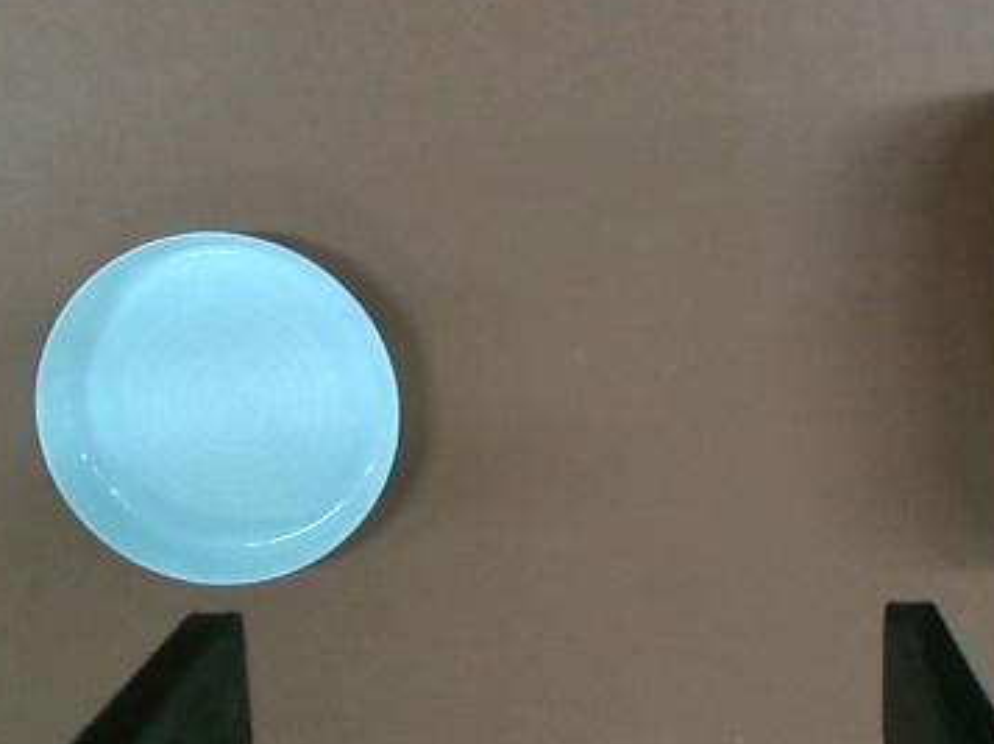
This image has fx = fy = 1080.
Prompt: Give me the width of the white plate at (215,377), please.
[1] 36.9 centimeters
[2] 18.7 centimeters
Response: 2

